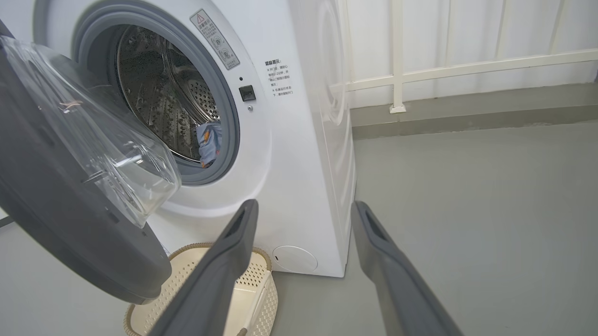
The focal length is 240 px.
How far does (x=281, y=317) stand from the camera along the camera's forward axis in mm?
480

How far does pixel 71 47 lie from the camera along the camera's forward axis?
0.37 meters

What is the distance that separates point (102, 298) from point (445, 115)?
133.0 centimetres

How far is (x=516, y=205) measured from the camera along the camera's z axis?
1.904ft

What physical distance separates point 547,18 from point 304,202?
44.46 inches

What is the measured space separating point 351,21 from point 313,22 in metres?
0.74

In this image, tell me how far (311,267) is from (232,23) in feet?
1.53

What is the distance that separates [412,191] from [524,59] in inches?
28.53

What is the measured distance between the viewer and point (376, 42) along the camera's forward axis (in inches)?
37.59

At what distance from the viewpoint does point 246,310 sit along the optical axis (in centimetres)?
52.2

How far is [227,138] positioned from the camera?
397mm

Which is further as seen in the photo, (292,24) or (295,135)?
(295,135)

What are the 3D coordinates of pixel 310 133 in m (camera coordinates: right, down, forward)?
(0.017, -0.050, 0.335)

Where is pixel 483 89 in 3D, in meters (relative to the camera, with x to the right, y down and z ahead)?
(0.804, -0.341, 0.990)

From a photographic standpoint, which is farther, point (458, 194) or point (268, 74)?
point (458, 194)

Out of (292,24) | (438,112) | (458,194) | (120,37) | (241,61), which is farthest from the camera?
(438,112)

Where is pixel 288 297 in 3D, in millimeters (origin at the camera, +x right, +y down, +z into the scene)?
(-23, 289, 516)

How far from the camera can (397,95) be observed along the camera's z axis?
3.338 ft

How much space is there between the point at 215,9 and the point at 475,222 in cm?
70.0

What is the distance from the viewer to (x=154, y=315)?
48.1cm

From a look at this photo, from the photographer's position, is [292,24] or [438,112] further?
[438,112]

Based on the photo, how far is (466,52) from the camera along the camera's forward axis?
35.62 inches

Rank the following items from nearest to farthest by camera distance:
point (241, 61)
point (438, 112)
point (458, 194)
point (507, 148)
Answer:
point (241, 61)
point (458, 194)
point (507, 148)
point (438, 112)
